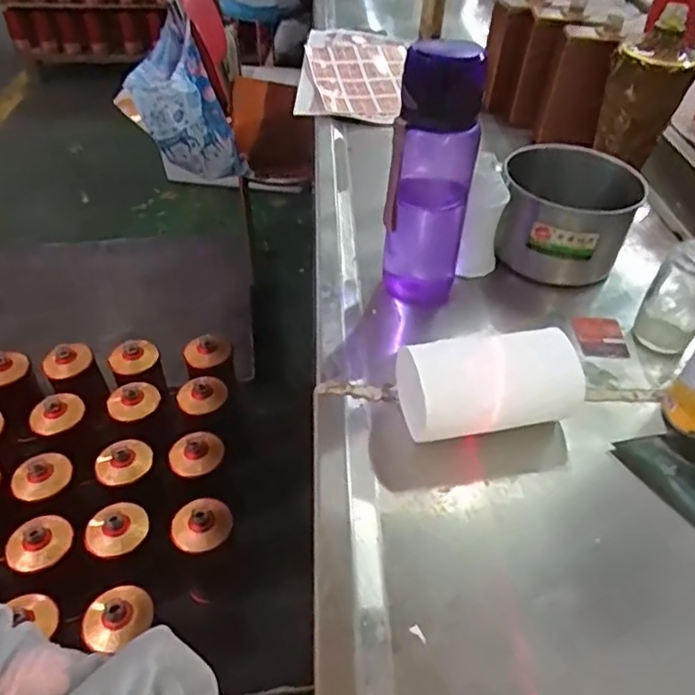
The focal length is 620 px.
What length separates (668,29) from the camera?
0.69 metres

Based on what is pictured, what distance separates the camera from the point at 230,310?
1479 millimetres

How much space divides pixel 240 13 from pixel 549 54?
1.54m

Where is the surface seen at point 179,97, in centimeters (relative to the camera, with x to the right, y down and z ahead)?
(-30.6, -45.5, 113.5)

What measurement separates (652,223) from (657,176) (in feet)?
0.31

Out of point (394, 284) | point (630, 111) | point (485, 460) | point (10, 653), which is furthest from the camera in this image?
point (630, 111)

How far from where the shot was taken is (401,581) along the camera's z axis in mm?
531

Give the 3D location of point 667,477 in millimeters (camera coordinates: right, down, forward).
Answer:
(237, 96, 460)

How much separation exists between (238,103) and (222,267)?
1.499ft

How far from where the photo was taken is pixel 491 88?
3.080 feet

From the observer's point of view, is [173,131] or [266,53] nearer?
[173,131]

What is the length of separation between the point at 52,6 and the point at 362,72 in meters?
2.07

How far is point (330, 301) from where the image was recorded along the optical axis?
1.968 feet

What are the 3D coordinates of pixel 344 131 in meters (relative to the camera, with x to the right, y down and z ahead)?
(-0.005, -0.314, 0.907)

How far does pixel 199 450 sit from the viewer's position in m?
0.98

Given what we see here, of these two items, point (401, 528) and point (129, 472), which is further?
point (129, 472)

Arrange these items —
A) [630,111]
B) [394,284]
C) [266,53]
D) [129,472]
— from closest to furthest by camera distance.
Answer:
[394,284] < [630,111] < [129,472] < [266,53]

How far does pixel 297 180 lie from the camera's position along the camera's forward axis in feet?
4.49

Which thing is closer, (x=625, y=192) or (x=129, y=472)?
(x=625, y=192)

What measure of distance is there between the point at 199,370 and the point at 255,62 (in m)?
1.72

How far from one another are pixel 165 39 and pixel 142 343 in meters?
0.57

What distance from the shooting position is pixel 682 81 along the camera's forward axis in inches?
28.59

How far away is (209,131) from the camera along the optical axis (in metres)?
1.21
